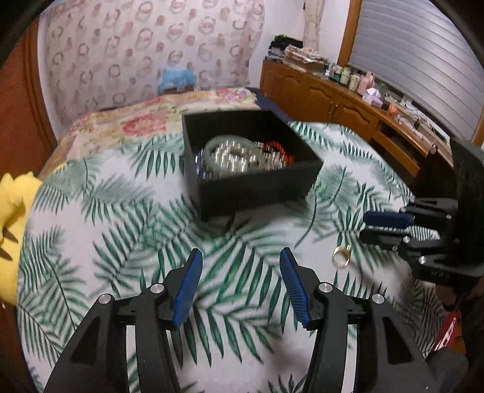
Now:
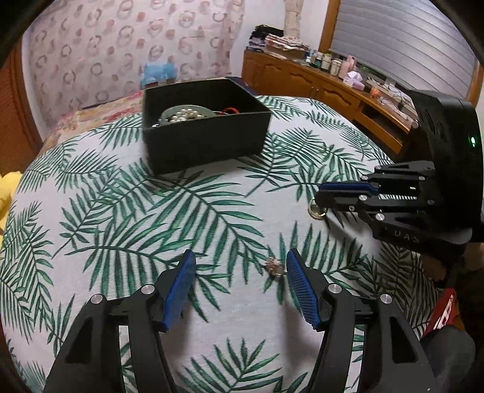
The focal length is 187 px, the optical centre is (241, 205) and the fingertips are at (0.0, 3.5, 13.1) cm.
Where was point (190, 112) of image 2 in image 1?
[233, 145]
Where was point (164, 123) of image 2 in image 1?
[211, 162]
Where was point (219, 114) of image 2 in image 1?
[264, 151]
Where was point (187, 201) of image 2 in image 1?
[240, 252]
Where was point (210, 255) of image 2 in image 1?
[265, 308]
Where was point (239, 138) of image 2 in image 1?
[290, 186]
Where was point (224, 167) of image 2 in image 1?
[271, 213]
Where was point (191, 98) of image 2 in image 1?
[232, 128]
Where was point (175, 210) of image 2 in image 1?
[229, 262]
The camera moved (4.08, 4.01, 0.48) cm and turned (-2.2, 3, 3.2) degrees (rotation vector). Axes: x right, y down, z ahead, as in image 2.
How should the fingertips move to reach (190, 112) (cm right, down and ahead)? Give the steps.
Same point in image 1: (233, 145)
Lens distortion: too large to triangulate
Depth by eye ≈ 21.1 cm
Right of the camera ≈ -6.6 cm
Down from the camera ≈ -11.9 cm
From the fingertips = (right, down, depth) - fingertips = (-6.6, -11.9, 21.1) - (0.0, 3.5, 13.1) = (-6.6, -15.4, 8.0) cm
Between the fingers? no
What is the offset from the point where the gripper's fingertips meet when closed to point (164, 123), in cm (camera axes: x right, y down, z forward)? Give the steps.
Same point in image 1: (211, 162)
Lens distortion: too large to triangulate
Depth by eye ≈ 18.4 cm
Right of the camera ≈ -8.9 cm
Down from the camera ≈ -9.4 cm
From the fingertips = (right, down, depth) - fingertips = (-8.9, -9.4, 18.4) - (0.0, 3.5, 13.1) = (-8.9, -12.9, 5.3) cm
Between the fingers? no
